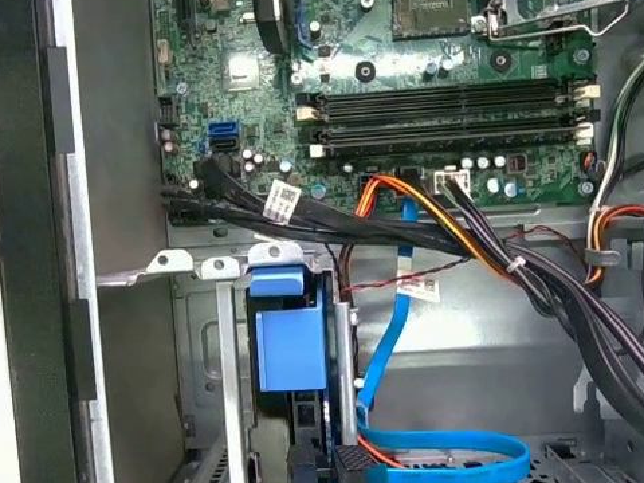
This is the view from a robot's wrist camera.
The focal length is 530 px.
- What is the direct line distance between pixel (521, 20) and pixel (146, 124), in mm?
= 209
- Could you tell me how far apart pixel (286, 456) and pixel (533, 341) really are, in mm?
= 207
- Which is at a greater distance from the camera, pixel (146, 124) or pixel (533, 341)?
= pixel (533, 341)
- From the camera, how far is pixel (286, 456), in mm?
= 175
- what's the real distance pixel (318, 16) to pixel (509, 360)
Report lengths in mm.
= 232
- Please report the distance between the lens and pixel (318, 16). Report lengths in mm.
= 307
- Distance of pixel (521, 20) from the lens, in mm?
= 298
